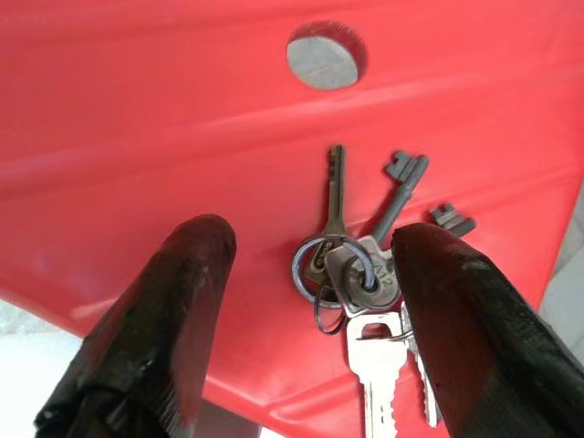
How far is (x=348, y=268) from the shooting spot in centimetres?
11.6

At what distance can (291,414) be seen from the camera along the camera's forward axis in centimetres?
12.7

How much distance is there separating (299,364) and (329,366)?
11 mm

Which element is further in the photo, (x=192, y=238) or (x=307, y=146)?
(x=307, y=146)

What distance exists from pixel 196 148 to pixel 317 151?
0.04 meters

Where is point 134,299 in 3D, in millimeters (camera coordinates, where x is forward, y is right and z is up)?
(61, -26, -14)

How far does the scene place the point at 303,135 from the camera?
139 mm

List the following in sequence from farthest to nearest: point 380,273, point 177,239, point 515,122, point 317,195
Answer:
point 515,122
point 317,195
point 380,273
point 177,239

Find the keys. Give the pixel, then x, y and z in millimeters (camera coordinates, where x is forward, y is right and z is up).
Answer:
(366, 275), at (114, 24, -19)

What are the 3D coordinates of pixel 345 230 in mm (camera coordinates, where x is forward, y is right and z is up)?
(132, 20, -5)

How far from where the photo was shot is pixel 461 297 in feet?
0.21

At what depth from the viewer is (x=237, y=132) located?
0.13 m

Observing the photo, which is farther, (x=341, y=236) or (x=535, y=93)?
(x=535, y=93)

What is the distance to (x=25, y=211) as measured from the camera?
113 millimetres

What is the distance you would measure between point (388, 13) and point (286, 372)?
148 millimetres

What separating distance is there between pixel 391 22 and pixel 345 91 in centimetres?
3.9

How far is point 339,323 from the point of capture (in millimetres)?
132

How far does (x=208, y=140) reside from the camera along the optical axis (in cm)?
13.1
